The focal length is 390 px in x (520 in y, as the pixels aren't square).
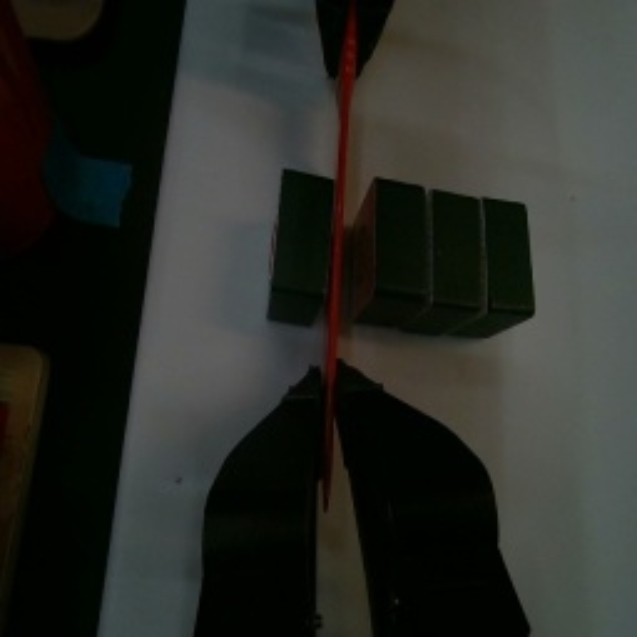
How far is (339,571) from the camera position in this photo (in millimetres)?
146

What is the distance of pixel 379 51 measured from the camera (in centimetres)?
20.0

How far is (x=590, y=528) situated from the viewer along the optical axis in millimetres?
162

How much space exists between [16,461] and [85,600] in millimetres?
47

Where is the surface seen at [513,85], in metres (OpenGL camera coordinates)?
(0.105, 0.095, -0.207)

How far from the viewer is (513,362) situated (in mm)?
174

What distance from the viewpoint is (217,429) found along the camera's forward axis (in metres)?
0.152

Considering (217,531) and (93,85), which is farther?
(93,85)

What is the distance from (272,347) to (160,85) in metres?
0.111

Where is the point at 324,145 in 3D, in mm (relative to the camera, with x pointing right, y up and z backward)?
(2, 63, -184)

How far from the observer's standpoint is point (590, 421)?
0.172m

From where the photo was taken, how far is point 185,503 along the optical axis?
14.5cm

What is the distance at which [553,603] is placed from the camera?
15.4cm

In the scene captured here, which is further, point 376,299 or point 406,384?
point 406,384

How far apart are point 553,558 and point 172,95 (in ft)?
0.749

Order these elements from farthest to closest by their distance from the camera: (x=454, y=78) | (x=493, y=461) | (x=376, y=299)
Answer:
(x=454, y=78)
(x=493, y=461)
(x=376, y=299)

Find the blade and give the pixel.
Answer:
(342, 175)
